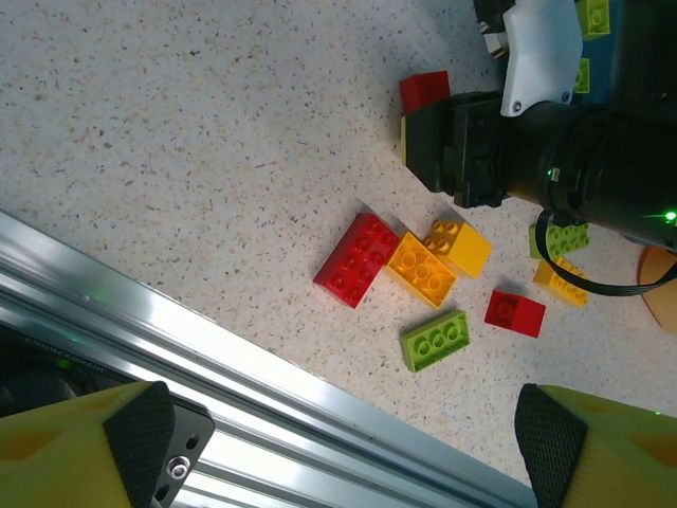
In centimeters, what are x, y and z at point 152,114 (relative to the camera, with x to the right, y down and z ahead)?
(-11.0, -8.2, 24.3)

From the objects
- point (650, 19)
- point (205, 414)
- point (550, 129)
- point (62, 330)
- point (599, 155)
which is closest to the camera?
point (650, 19)

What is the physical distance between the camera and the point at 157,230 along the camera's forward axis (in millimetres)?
250

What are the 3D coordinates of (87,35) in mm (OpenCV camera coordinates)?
(-138, -120, 224)

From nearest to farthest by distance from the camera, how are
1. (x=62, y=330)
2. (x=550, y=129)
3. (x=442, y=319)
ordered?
1. (x=550, y=129)
2. (x=62, y=330)
3. (x=442, y=319)

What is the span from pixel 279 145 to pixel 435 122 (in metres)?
0.10

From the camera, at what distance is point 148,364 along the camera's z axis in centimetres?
25.7

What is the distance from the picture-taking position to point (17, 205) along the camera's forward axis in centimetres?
21.8

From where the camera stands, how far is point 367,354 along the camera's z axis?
329 millimetres

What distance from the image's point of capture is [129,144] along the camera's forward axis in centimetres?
23.9

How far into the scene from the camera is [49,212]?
224 mm

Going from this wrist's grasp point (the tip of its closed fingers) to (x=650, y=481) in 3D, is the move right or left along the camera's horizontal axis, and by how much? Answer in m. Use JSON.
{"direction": "right", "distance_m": 0.041}

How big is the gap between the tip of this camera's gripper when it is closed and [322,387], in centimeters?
23.2

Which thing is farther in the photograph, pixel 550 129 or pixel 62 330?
pixel 62 330

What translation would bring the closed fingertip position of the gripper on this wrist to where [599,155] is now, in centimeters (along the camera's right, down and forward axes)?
(12.0, -8.0, 9.6)

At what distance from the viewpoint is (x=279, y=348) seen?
29.4 centimetres

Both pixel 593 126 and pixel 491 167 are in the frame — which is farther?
pixel 491 167

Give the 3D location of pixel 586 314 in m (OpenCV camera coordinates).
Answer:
(0.280, 0.069, 0.460)

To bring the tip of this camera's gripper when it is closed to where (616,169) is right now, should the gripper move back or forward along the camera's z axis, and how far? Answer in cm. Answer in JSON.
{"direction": "forward", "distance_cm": 9.0}

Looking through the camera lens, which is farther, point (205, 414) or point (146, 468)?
point (205, 414)

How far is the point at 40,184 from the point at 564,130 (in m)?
0.28

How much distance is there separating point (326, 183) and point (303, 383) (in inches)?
5.86

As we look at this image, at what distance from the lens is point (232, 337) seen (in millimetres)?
280

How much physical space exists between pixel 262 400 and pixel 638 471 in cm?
26.9

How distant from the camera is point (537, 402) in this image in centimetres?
8.4

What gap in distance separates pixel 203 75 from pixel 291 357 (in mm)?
197

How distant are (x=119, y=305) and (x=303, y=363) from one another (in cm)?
13.1
